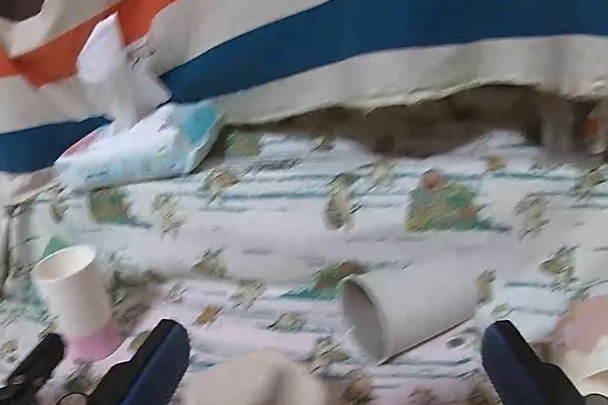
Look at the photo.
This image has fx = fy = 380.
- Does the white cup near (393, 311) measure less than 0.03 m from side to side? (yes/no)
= No
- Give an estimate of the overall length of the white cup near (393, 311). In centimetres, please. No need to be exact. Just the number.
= 13
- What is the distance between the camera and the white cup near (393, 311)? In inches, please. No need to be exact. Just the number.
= 11
